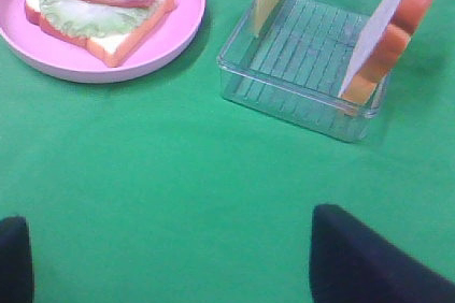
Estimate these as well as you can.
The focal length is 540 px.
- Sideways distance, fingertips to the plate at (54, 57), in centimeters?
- left 9.4 cm
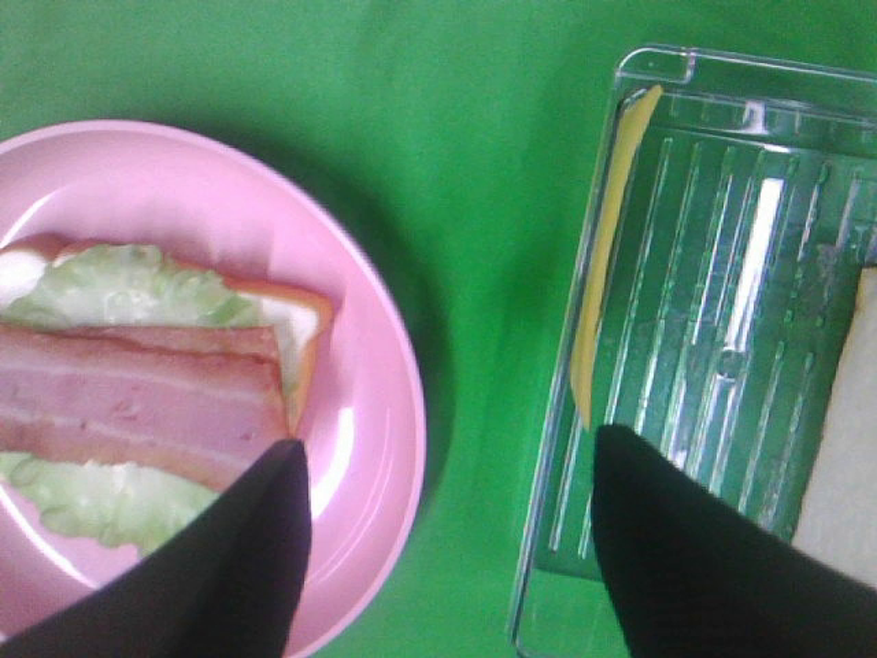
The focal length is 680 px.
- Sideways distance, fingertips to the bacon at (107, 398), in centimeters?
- left 11.8 cm
